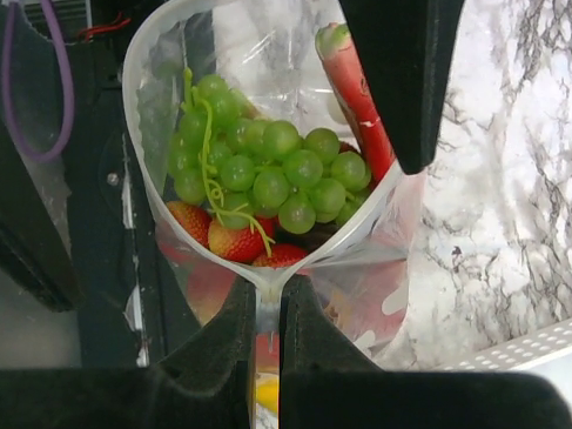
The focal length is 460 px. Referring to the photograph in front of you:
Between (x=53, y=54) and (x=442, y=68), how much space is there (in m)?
0.46

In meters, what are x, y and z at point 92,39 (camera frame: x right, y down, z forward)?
(-0.187, -0.169, 0.450)

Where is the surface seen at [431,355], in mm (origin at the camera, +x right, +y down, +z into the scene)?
(136, 132, 423)

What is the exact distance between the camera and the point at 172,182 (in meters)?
0.25

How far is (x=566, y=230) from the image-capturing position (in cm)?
42.2

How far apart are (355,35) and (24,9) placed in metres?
0.46

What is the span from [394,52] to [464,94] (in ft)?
1.20

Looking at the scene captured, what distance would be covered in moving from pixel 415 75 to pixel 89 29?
43.4cm

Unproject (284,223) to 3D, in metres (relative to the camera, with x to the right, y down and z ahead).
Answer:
(0.000, 0.005, 0.234)

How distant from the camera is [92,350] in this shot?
43.9cm

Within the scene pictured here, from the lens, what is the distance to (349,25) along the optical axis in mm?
122

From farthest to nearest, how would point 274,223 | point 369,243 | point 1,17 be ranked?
point 1,17
point 274,223
point 369,243

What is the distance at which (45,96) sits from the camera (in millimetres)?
452

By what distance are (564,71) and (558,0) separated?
0.224ft

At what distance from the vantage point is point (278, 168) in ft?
0.77

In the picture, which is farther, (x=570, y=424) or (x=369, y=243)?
(x=369, y=243)

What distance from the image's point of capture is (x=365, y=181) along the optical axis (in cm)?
23.8

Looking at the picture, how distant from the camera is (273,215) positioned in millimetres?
239

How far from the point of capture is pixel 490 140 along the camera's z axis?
1.408 feet

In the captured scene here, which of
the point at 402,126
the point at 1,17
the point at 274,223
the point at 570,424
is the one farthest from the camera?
the point at 1,17

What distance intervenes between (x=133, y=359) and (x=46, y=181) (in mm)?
190

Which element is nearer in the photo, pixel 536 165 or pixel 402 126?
pixel 402 126

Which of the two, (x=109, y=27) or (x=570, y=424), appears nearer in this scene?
(x=570, y=424)
